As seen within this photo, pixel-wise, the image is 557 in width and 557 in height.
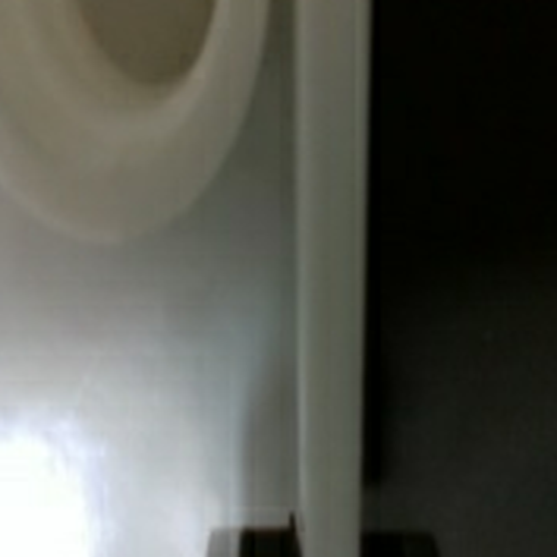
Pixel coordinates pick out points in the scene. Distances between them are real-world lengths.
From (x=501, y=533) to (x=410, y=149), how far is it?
5.4 cm

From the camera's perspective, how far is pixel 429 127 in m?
0.092

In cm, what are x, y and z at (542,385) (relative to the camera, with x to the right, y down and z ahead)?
(5.4, 1.2, 10.2)

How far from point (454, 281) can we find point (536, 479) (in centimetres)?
3.3

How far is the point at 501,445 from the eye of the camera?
10.4cm

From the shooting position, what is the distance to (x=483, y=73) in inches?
3.53

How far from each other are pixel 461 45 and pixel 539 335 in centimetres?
3.7

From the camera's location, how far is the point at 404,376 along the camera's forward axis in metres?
0.101

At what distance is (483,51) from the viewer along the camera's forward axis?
0.292 feet

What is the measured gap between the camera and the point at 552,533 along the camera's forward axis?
10.9 cm

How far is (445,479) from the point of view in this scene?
0.347 feet

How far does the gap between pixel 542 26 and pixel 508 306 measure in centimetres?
3.0

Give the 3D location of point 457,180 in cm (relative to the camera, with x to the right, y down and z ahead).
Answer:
(3.4, -1.0, 9.3)

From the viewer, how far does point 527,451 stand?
0.344 feet

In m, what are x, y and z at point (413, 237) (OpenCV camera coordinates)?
(0.026, -0.004, 0.096)

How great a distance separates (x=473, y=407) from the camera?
10.3 centimetres

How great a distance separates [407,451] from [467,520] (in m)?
0.017
